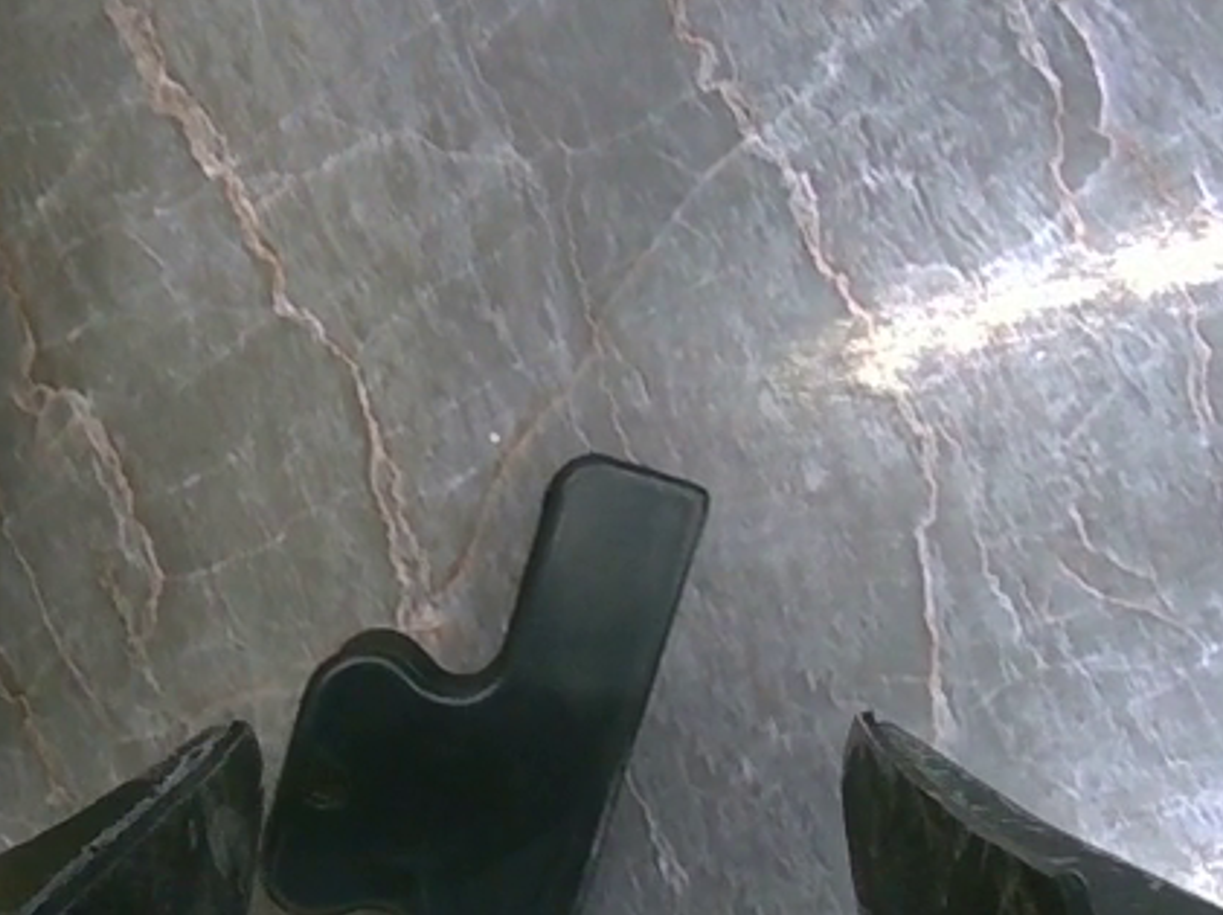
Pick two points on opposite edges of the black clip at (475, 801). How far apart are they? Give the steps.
True size: about 4.3 cm
Endpoints: (291, 743), (596, 839)
Size in the image = sqrt((596 - 291)^2 + (839 - 743)^2) = 320 px
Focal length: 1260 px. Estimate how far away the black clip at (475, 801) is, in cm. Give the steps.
Distance = focal length * true size / size in the image = 1260 * 4.3 / 320 = 16.9 cm
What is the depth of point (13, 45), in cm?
19.0
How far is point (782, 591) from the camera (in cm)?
17.0
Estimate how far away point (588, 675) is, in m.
0.167
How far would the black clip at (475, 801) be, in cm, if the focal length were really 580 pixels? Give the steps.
Distance = focal length * true size / size in the image = 580 * 4.3 / 320 = 7.8 cm
